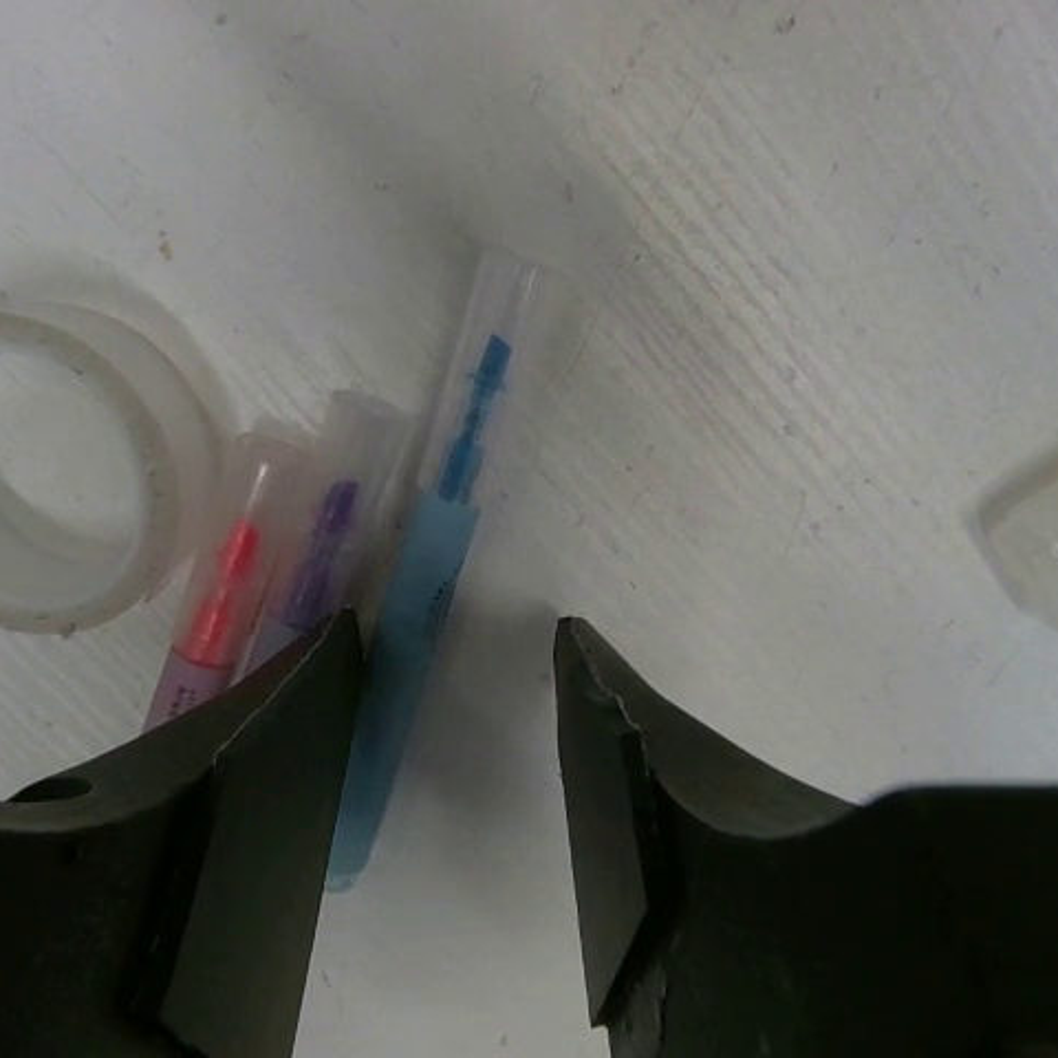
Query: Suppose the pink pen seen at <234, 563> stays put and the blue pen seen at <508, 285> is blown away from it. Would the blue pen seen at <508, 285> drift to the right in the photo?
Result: Yes.
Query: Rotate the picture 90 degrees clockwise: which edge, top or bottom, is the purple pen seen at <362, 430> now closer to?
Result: Top.
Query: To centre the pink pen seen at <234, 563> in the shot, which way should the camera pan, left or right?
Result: Left.
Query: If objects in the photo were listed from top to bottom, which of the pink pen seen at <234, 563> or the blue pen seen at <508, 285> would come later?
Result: The pink pen.
